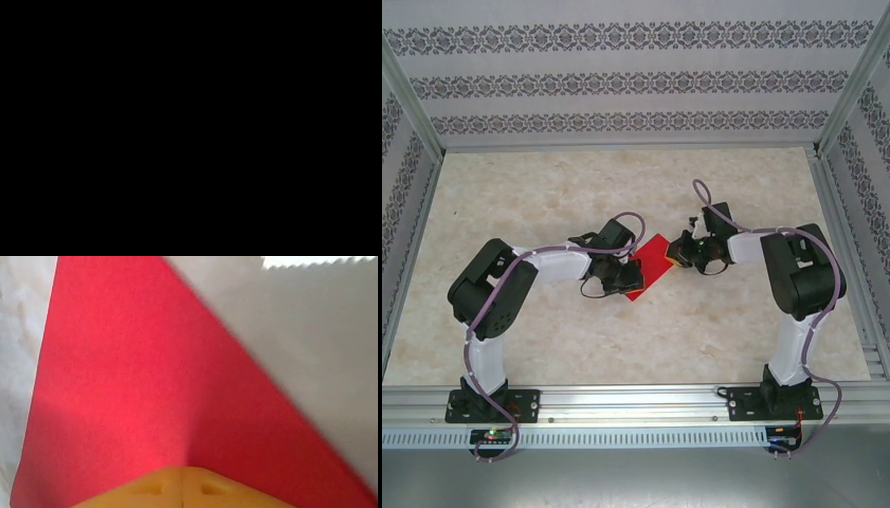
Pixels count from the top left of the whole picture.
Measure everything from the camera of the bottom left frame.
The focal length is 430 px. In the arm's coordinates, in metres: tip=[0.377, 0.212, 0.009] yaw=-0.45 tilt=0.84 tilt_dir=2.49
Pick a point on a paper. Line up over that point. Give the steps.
Paper: pixel (129, 377)
Where the gripper would land: (185, 488)
Offset right in the picture ≈ -0.017 m
Offset up in the picture ≈ 0.022 m
Picture right, in the arm's axes = (cos(yaw), sin(yaw)) = (cos(-0.45), sin(-0.45)) = (0.900, -0.435)
Picture up, in the arm's axes = (-sin(yaw), cos(yaw)) = (0.435, 0.900)
Move = offset right × picture right + offset up × picture up = -0.017 × (0.900, -0.435) + 0.022 × (0.435, 0.900) = (-0.006, 0.027) m
Goal = tip + move = (0.377, 0.212) + (-0.006, 0.027) = (0.371, 0.239) m
Length of the move = √((-0.006)² + 0.027²) = 0.028 m
Lined up to begin with (within 0.02 m)? 0.028 ≥ 0.02, so no
